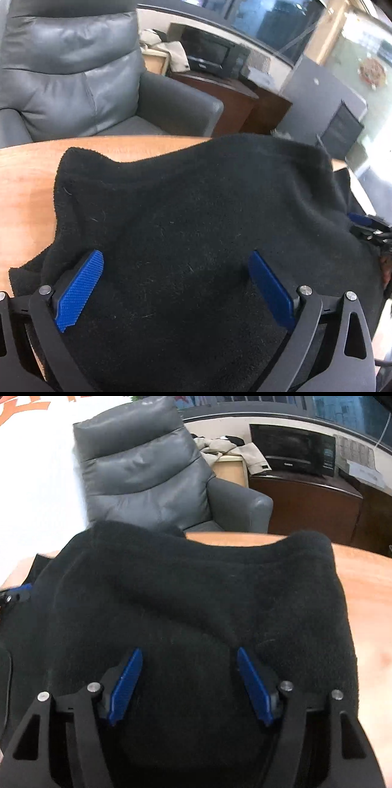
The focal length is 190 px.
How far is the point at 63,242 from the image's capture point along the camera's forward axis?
0.092 meters

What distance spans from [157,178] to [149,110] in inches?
29.53

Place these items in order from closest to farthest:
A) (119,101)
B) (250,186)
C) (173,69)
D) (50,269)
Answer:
1. (50,269)
2. (250,186)
3. (119,101)
4. (173,69)

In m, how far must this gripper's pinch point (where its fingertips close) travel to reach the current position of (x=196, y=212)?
0.030

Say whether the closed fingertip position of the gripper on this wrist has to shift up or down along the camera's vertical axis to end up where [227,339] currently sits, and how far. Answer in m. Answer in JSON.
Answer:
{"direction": "down", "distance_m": 0.049}

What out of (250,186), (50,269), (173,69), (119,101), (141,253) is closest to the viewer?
(50,269)

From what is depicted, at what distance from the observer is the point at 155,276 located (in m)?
0.109

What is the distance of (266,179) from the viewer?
0.172m

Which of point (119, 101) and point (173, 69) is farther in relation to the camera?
point (173, 69)

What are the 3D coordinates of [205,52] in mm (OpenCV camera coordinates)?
(85, -904, 928)

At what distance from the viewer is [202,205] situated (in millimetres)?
139

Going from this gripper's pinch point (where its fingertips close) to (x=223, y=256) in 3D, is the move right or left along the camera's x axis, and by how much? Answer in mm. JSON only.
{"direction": "right", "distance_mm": 32}

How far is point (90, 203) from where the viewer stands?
4.73 inches

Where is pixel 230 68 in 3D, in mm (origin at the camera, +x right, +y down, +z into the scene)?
(257, -876, 1058)

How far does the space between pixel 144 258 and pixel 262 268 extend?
0.244 ft

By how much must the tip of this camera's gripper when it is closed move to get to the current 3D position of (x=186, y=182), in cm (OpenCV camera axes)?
(0.5, -4.9, 2.0)

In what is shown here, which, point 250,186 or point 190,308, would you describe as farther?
point 250,186

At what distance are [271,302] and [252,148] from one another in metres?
0.150

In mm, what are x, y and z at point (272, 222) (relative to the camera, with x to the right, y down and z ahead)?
(66, 22, 150)

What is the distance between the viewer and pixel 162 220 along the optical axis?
5.07 inches

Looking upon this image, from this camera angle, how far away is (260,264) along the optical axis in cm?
9.7

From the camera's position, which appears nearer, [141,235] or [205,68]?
[141,235]

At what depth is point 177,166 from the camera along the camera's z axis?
156mm

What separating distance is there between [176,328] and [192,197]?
3.68 inches

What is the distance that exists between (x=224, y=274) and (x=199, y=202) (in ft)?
0.183

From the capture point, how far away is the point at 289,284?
0.238ft

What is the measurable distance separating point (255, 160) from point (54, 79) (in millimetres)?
637
